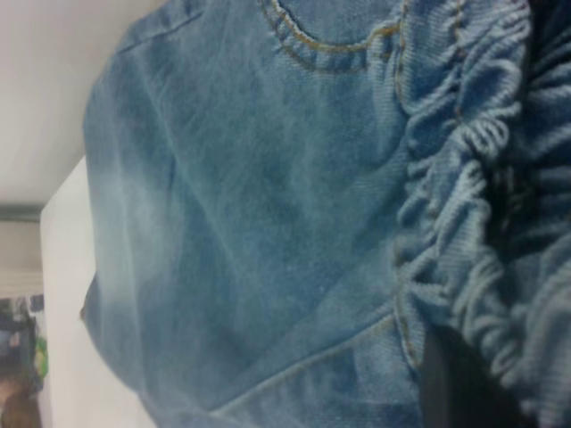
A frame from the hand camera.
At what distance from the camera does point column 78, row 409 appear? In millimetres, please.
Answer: Approx. 703 millimetres.
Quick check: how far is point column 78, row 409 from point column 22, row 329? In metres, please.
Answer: Approx. 1.895 metres.
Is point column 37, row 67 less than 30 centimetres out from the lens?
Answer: No.
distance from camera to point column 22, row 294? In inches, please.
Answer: Approx. 41.8 inches.
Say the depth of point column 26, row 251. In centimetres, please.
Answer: Approx. 103.4 centimetres.
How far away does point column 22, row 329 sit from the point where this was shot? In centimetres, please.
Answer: Approx. 237.4 centimetres.
